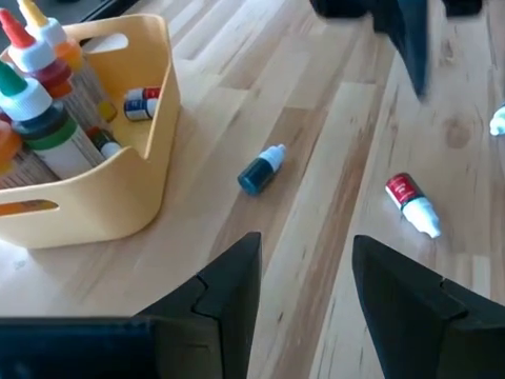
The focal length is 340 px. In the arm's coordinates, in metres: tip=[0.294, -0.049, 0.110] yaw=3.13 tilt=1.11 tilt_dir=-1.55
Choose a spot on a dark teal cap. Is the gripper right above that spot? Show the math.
Dark teal cap: at (15, 76)
Going straight down, the gripper lands at: (314, 362)
Gap right in the image: about -0.176 m
Gap up in the image: about 0.135 m
Image right, in the arm's axes = (cos(yaw), sin(yaw)) = (cos(3.13), sin(3.13)) = (-1.000, 0.012)
Image up, in the arm's axes = (-sin(yaw), cos(yaw)) = (-0.012, -1.000)
Move = gap right * image right + gap up * image up = -0.176 * (-1.000, 0.012) + 0.135 * (-0.012, -1.000) = (0.174, -0.137) m
Target = tip + move = (0.294, -0.049) + (0.174, -0.137) = (0.468, -0.186) m
Length of the move = sqrt(0.174^2 + (-0.137)^2) = 0.221 m
Lined up (within 0.02 m)? 0.221 >= 0.02, so no
